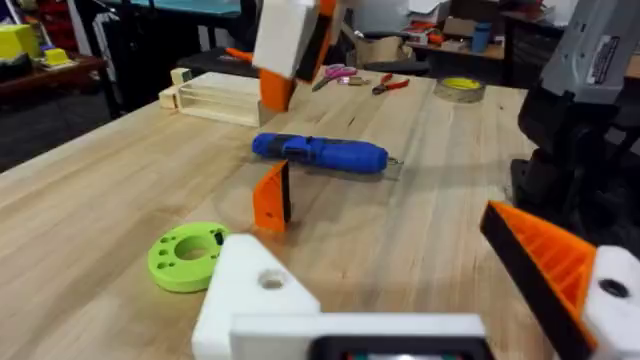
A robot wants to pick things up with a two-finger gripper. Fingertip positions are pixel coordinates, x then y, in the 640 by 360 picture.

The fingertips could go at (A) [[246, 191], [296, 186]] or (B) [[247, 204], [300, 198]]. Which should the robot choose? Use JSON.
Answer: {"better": "A", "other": "misses"}

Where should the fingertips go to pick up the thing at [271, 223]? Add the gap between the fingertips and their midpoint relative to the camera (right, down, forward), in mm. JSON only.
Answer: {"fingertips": [[249, 195], [297, 181]], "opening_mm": 58, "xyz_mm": [-49, 5, 409]}

